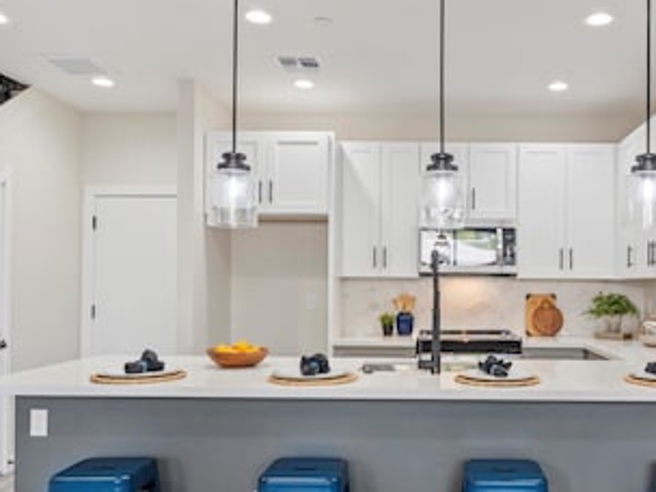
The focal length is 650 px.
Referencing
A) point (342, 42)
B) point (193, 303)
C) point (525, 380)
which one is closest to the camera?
point (525, 380)

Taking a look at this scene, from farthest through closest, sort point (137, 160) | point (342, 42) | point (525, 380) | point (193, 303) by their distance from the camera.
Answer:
point (137, 160), point (193, 303), point (342, 42), point (525, 380)

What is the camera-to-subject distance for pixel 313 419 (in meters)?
2.93

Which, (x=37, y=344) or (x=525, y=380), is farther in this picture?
(x=37, y=344)

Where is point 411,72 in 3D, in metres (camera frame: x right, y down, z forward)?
(0.57, -1.15, 4.32)

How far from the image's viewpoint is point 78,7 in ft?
12.1

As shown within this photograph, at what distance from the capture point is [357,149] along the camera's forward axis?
16.7 feet

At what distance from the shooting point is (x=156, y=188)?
5735 mm

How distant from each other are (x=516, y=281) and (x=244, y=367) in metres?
2.79

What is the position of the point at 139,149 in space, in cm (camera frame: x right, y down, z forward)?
(-152, -79, 578)

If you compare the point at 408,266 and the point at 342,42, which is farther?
the point at 408,266

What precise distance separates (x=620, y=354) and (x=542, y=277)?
1.00 metres

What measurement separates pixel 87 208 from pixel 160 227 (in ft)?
1.98

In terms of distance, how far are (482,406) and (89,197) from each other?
4.12 m

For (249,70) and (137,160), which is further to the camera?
(137,160)

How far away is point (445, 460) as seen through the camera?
2.83 metres

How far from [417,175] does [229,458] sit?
9.08 feet

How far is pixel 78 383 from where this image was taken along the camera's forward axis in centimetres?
286

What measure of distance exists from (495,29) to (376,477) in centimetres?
244

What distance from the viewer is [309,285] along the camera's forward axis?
554 centimetres

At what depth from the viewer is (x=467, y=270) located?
193 inches

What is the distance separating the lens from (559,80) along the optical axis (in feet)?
14.2

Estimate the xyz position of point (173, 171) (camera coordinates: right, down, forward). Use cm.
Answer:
(-124, -61, 577)
